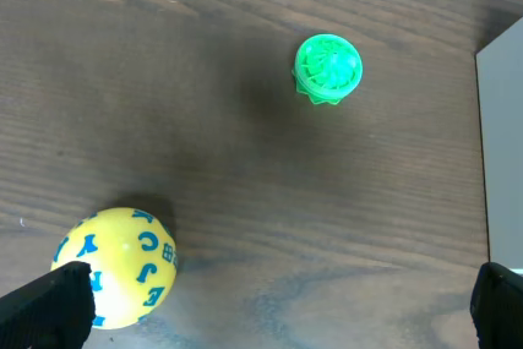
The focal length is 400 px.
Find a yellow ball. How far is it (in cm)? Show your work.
Position in the image: (120, 240)
Edges: (87, 219), (153, 308)
Size in pixels = sqrt((153 - 87)^2 + (308 - 219)^2) = 111 px
Actual size ≈ 5.9 cm
Depth = focal length * actual size / size in pixels = 400 * 5.9 / 111 = 21.3 cm
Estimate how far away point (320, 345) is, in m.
0.262
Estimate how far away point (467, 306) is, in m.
0.286
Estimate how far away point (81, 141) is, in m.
0.276
